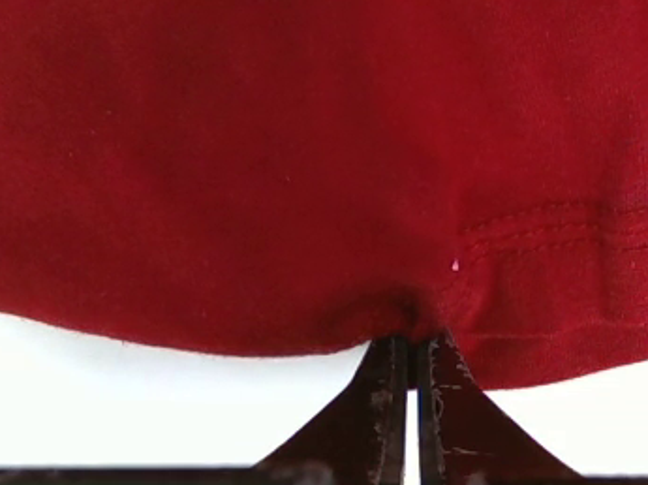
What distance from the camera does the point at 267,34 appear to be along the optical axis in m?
0.122

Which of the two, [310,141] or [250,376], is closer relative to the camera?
[310,141]

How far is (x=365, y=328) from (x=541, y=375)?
0.123 ft

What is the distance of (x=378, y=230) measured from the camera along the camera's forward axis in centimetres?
13.6

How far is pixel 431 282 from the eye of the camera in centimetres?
14.0

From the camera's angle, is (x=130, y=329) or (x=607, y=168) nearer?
(x=607, y=168)

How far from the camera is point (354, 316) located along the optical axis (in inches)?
5.80

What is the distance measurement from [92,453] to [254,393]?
0.044 meters

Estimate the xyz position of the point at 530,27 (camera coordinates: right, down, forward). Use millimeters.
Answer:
(33, -34, 114)

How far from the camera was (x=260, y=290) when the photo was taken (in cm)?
14.3

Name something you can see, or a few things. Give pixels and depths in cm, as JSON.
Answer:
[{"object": "red cloth", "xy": [303, 62], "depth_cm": 12.4}]

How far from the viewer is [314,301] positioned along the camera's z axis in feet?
0.474

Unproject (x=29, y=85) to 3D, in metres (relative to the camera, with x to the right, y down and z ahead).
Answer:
(-0.048, -0.026, 0.129)

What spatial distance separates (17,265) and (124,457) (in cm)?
6.2

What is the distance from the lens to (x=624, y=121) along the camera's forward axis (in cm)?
11.7

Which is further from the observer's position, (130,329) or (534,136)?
(130,329)

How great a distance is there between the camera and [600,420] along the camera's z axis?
16.2cm

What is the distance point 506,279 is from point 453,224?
1.5cm
